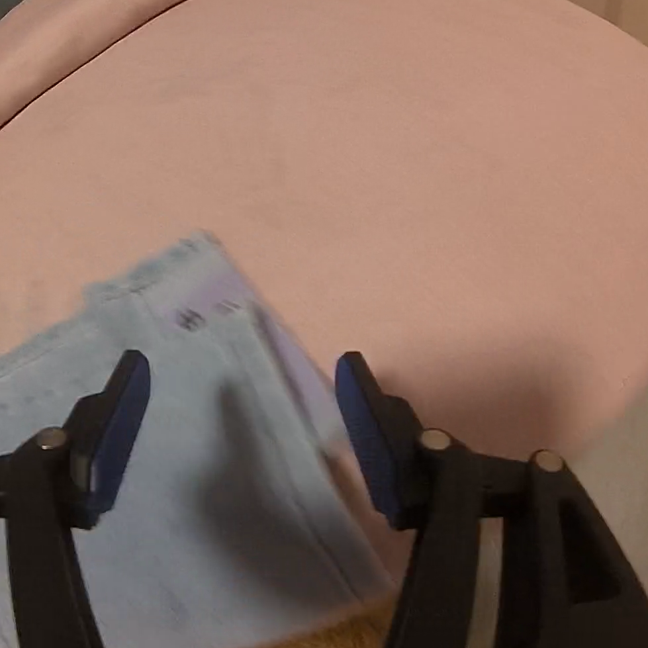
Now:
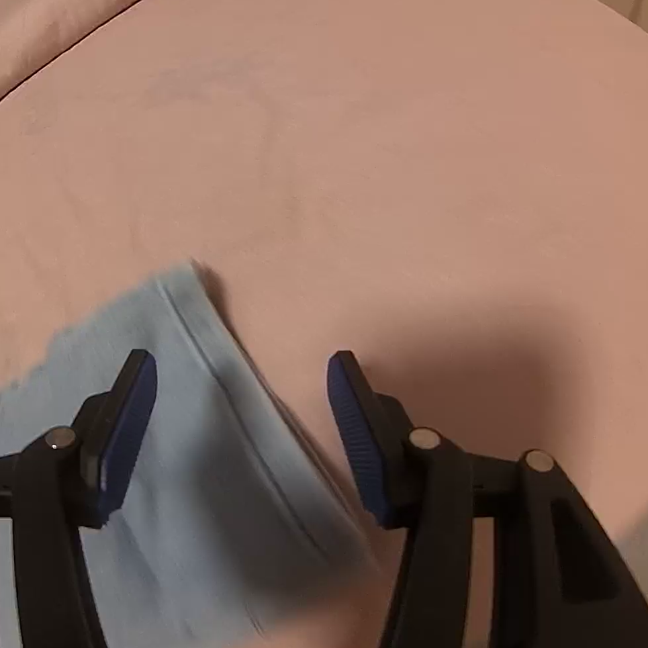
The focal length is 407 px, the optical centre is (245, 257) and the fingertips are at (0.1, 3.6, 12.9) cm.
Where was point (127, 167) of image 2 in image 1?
[139, 163]
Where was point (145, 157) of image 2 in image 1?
[154, 153]
